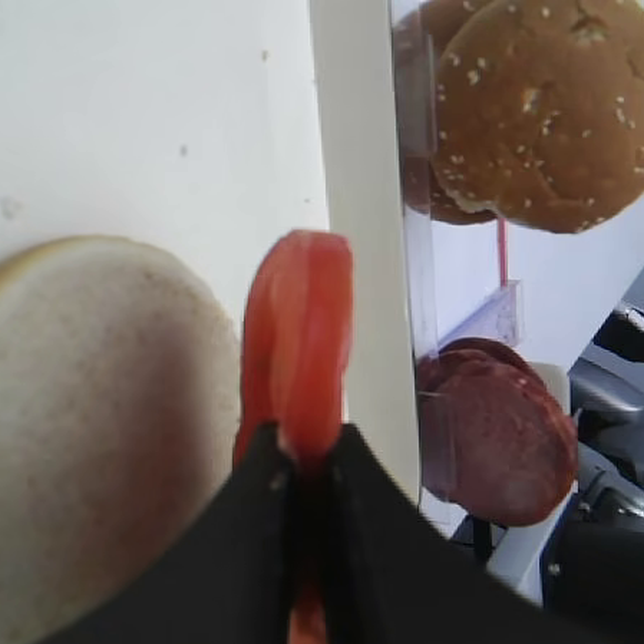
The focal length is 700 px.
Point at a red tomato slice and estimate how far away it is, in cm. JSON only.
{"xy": [300, 337], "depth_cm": 10.5}
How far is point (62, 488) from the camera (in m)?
0.138
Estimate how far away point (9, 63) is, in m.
0.139
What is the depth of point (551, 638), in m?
0.058
